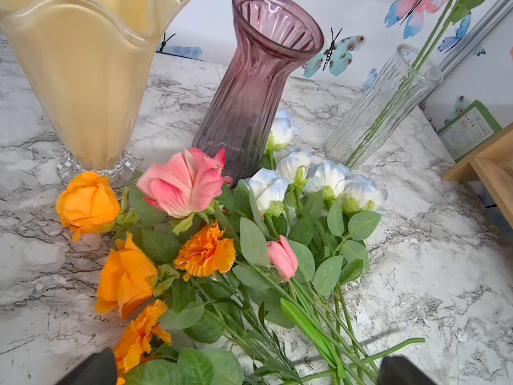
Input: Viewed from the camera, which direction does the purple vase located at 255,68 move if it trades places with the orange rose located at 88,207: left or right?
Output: Left
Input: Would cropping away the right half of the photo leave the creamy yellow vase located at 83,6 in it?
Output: Yes
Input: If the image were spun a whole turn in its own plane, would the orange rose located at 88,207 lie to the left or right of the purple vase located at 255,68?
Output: Left
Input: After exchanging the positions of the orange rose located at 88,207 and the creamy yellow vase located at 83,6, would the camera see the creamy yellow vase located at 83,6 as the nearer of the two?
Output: No
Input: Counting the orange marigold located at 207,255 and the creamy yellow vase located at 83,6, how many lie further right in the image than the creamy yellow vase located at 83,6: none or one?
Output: One
